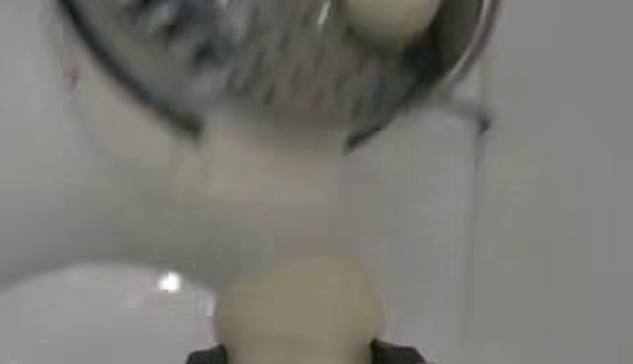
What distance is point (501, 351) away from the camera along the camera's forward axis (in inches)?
21.27

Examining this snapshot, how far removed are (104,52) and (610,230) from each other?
0.530 m

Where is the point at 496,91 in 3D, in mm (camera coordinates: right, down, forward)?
(198, -98, 628)

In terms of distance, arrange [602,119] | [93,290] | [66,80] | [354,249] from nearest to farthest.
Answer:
1. [93,290]
2. [66,80]
3. [354,249]
4. [602,119]

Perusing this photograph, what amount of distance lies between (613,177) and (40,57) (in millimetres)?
579

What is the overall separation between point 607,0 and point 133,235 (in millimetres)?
580

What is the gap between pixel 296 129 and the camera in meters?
0.308

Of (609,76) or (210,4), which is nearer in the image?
(210,4)

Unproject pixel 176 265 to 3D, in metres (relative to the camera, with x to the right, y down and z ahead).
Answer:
(-0.121, 0.072, 0.457)

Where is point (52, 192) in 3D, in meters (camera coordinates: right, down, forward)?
(-0.213, 0.008, 0.425)

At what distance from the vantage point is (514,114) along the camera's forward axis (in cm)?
61.5

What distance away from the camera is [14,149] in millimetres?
419

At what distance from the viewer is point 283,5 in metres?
0.390

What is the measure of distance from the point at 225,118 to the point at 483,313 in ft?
1.261

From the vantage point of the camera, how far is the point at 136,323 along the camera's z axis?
1.377 feet

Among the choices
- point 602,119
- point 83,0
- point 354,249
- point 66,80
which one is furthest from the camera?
point 602,119

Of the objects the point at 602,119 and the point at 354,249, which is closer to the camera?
the point at 354,249

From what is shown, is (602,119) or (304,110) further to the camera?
(602,119)

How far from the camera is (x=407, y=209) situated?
1.889 ft

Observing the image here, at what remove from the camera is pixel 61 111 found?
442mm

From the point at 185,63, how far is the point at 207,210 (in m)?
0.169

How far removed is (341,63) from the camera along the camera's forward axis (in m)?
0.401

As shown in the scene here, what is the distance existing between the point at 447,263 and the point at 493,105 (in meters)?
0.186
